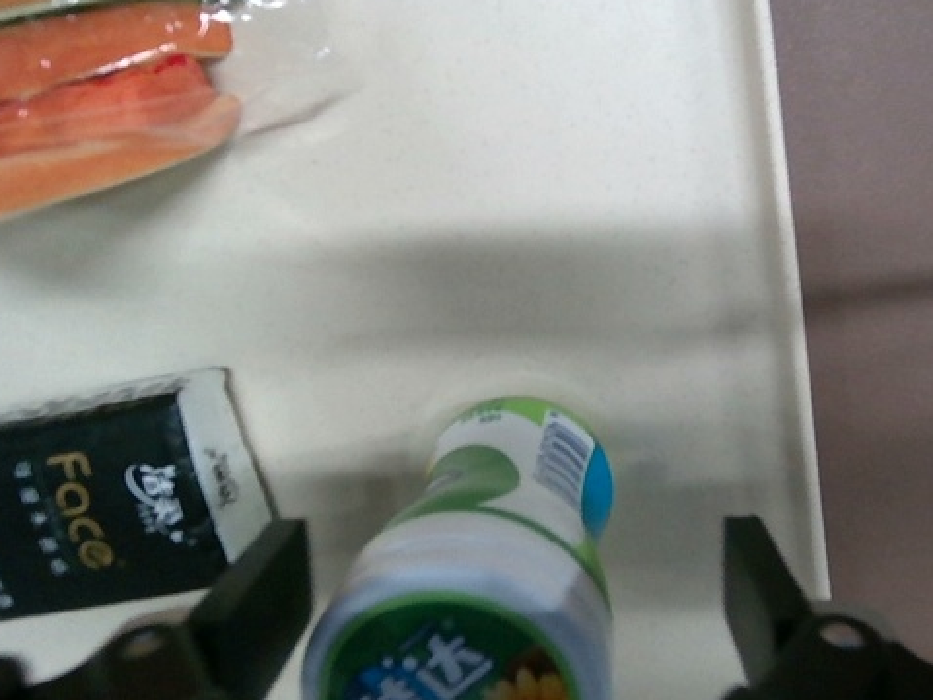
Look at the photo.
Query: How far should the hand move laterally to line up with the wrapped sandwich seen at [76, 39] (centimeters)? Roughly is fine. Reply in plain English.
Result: The lateral offset of the wrapped sandwich seen at [76, 39] from the gripper fingertips is 9 cm to the left.
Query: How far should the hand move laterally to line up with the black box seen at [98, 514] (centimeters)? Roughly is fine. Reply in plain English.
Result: The lateral offset of the black box seen at [98, 514] from the gripper fingertips is 11 cm to the left.
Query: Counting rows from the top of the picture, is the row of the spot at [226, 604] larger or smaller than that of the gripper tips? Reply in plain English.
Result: The row number is larger for the spot at [226, 604].
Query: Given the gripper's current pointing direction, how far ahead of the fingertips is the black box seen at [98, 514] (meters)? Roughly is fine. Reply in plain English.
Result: The approach-axis offset between the TCP and the black box seen at [98, 514] is 0.03 m.
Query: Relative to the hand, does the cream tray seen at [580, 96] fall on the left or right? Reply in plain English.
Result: Relative to my fingers, the cream tray seen at [580, 96] is on my right.
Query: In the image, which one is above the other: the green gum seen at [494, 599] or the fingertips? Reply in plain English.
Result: In the image, the fingertips are above the green gum seen at [494, 599].
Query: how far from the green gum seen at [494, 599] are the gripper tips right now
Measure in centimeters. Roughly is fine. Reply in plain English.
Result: Measured at the fingertips, my distance to the green gum seen at [494, 599] is 4 cm.
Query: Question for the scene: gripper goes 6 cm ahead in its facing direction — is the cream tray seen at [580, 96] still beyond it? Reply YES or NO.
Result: NO
